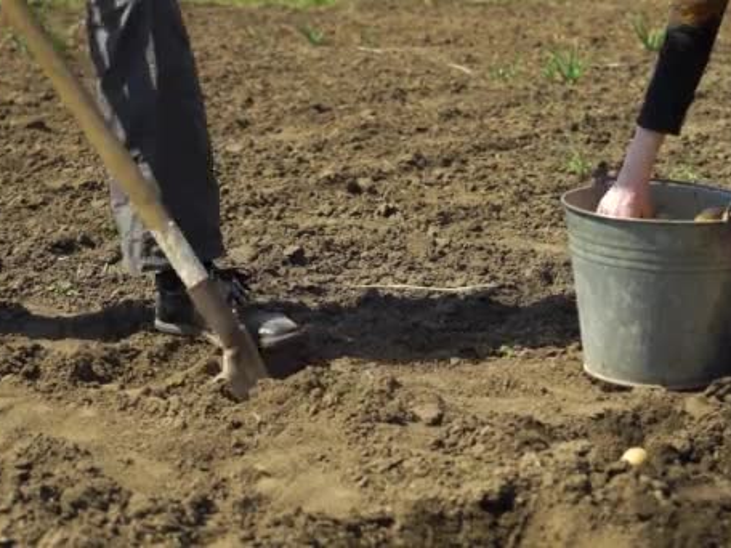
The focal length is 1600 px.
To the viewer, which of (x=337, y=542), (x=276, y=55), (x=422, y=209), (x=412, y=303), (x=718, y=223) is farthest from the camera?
(x=276, y=55)

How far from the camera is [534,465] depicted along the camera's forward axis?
3.01 m

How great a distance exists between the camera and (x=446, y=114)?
625 cm

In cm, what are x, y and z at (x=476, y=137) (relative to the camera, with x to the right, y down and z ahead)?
(41, -51, 590)

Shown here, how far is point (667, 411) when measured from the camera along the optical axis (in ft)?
11.1

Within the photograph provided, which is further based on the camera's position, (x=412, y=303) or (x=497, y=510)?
(x=412, y=303)

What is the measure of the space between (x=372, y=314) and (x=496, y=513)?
1272 mm

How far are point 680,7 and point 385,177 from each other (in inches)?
87.3

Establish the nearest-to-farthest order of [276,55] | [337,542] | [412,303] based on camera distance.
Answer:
[337,542]
[412,303]
[276,55]

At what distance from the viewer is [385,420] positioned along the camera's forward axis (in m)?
3.30

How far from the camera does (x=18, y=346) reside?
150 inches

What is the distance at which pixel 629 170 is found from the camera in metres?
3.39

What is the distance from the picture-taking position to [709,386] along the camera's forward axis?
3.51 meters

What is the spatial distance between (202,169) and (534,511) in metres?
1.29

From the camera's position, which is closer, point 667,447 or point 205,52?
point 667,447

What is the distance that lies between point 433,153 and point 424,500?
9.56ft

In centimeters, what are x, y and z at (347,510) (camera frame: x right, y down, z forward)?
(-3, 43, 293)

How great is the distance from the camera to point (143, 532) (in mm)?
2809

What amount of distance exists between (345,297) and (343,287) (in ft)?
0.29

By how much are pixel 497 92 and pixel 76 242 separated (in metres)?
2.50

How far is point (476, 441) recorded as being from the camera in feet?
10.5

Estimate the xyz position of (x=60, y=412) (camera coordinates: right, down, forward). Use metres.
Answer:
(-0.66, 0.30, 3.44)

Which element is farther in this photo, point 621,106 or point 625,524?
point 621,106
